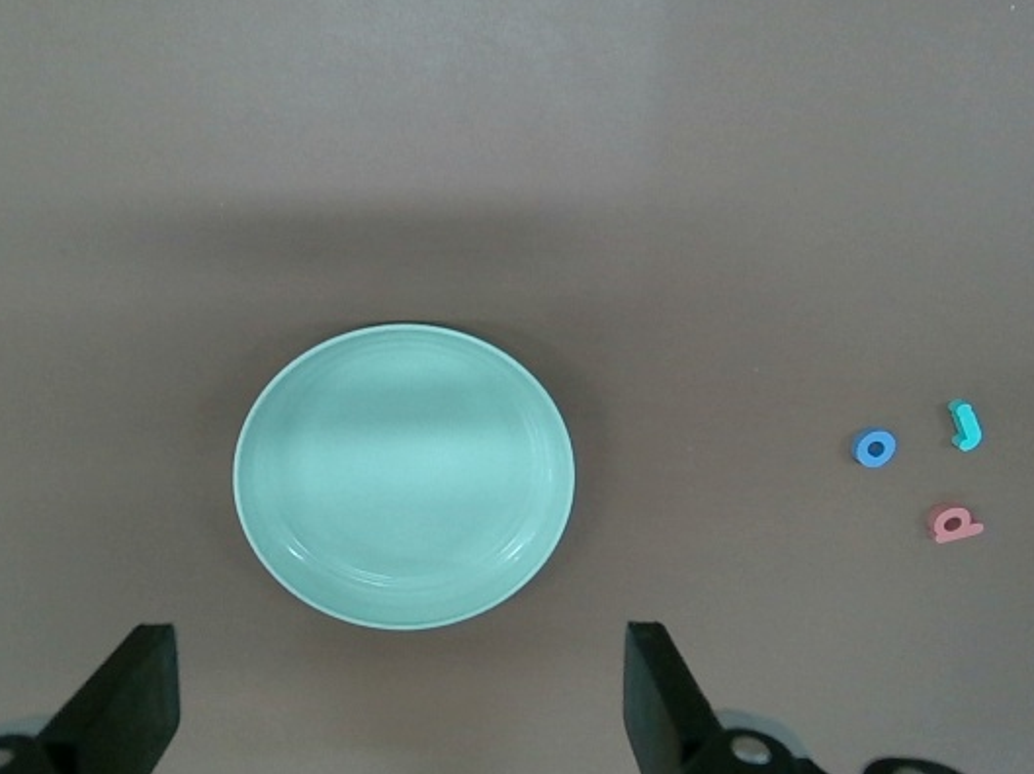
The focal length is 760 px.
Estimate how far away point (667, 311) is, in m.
0.444
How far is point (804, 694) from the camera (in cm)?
53.7
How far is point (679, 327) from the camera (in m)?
0.447
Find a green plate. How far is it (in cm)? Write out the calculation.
Pixel: (403, 472)
Edge pixels: (235, 476), (573, 476)
Size in pixels = 573 - 235 = 338 px
True size ≈ 19.7 cm
Depth = focal length * true size / size in pixels = 760 * 19.7 / 338 = 44.3 cm
